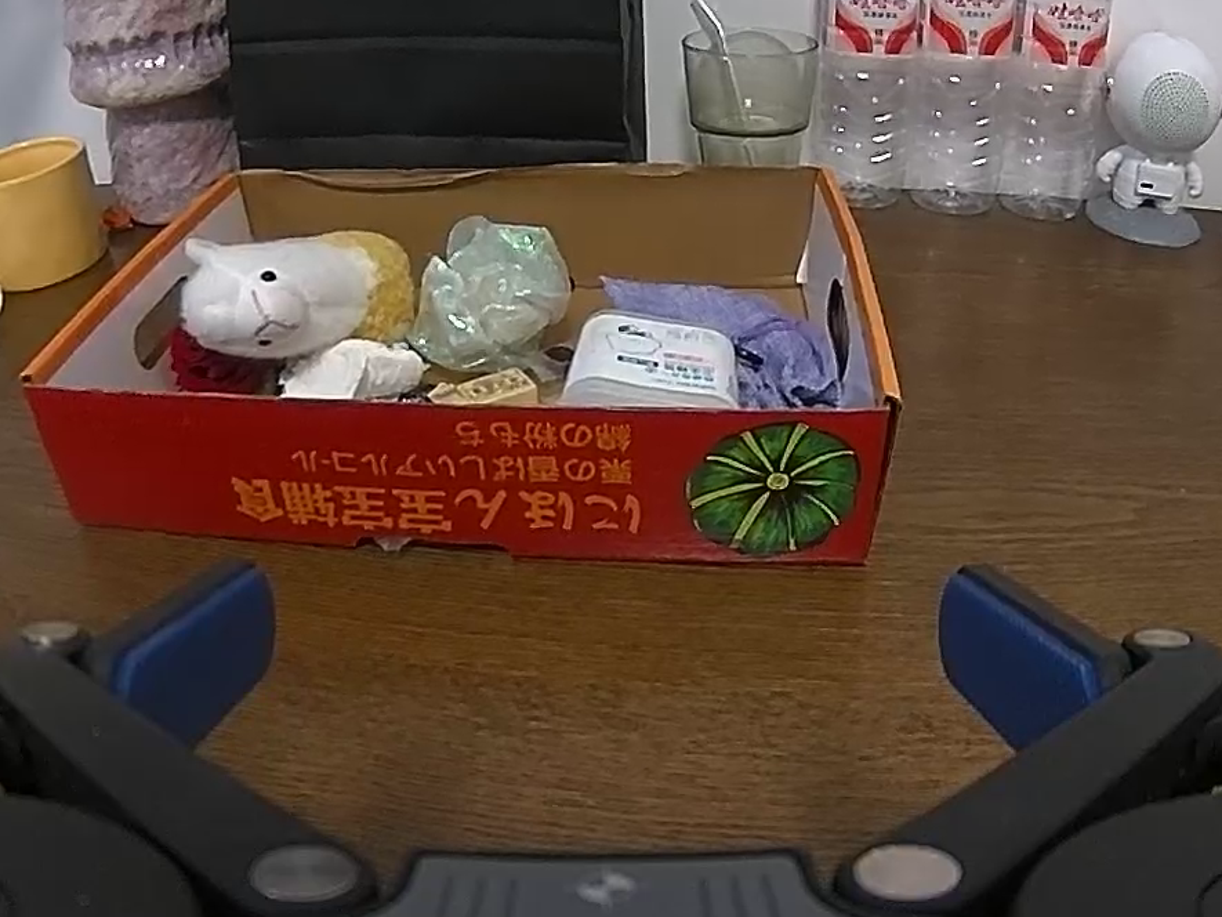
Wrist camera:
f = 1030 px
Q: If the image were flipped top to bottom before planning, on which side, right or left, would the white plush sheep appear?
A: Left
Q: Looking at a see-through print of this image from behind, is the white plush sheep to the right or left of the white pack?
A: Right
